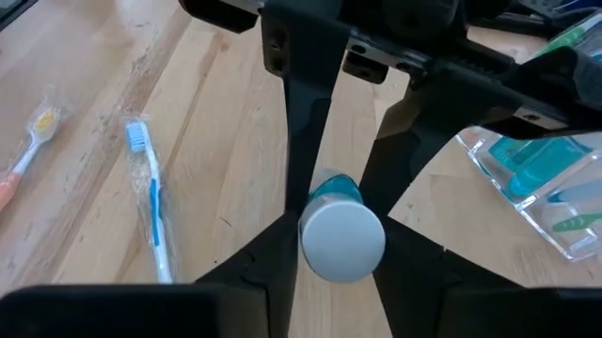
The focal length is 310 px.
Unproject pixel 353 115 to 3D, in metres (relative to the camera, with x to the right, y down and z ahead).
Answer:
(0.055, -0.060, 0.328)

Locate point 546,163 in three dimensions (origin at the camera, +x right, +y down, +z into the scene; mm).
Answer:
(208, -5, 256)

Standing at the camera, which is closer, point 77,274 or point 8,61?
point 77,274

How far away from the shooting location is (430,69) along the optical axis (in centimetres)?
11.5

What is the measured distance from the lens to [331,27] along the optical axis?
0.096 metres

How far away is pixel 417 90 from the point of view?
12.3cm

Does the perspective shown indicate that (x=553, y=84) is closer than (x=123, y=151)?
Yes

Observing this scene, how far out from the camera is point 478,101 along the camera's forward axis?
0.335ft

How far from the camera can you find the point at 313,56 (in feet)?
0.335

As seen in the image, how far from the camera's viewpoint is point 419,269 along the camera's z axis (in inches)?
2.62

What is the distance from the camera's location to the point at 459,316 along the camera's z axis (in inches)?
2.09

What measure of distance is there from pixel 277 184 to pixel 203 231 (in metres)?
0.072

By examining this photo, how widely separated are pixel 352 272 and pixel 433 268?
0.028 metres

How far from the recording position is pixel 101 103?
0.954 feet

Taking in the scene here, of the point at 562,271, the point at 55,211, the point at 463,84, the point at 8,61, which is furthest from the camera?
the point at 8,61

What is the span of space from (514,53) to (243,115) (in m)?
0.417

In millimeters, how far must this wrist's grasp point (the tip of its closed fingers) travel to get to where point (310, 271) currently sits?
129

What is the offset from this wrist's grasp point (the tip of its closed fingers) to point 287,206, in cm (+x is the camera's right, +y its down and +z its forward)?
(-1.6, -0.5, 0.7)

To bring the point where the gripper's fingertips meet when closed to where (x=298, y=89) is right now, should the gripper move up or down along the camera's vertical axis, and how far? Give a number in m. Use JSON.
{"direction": "up", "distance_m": 0.047}

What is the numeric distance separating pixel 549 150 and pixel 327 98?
0.801 ft

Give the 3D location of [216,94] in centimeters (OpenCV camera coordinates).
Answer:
(-9.0, -8.0, 31.8)

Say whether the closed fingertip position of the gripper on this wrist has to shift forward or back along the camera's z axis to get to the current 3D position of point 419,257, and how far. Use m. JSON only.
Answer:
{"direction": "back", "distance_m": 0.040}

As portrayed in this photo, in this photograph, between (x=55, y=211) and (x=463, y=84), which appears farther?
(x=55, y=211)

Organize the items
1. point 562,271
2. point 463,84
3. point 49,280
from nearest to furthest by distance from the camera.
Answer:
point 463,84 → point 49,280 → point 562,271

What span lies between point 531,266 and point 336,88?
0.826 feet

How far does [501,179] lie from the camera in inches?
11.59

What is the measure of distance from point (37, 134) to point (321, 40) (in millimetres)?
274
